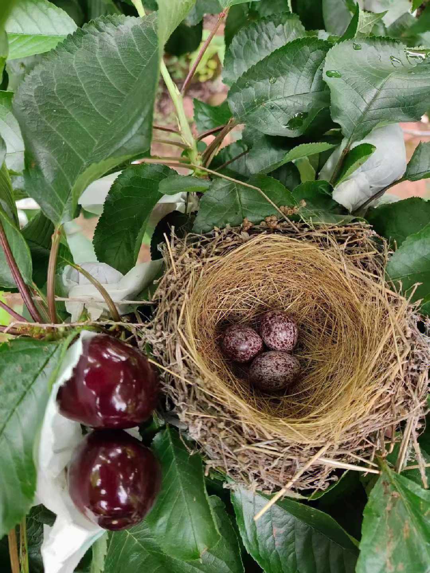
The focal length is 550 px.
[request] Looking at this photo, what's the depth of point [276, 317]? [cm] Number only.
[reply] 26
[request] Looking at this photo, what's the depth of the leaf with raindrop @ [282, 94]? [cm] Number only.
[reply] 20
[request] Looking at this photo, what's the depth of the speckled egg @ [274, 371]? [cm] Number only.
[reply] 25
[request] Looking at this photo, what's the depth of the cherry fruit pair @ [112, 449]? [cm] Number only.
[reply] 16
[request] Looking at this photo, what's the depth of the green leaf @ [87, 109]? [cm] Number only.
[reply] 16
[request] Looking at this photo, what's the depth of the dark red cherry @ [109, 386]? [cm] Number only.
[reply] 16
